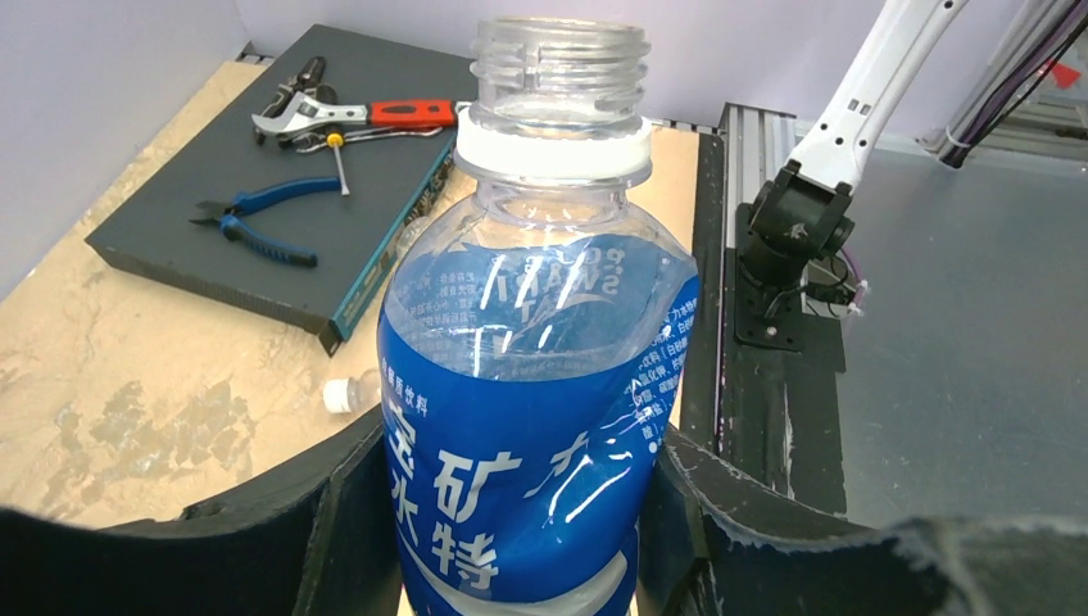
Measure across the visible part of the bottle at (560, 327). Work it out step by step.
Actual size ≈ 5.3 cm
Edge pixels: (388, 290), (684, 354)
Size in pixels = sqrt((684 - 388)^2 + (354 - 290)^2) = 303 px
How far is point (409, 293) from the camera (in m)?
0.09
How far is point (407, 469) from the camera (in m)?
0.09
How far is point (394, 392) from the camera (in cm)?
8.8
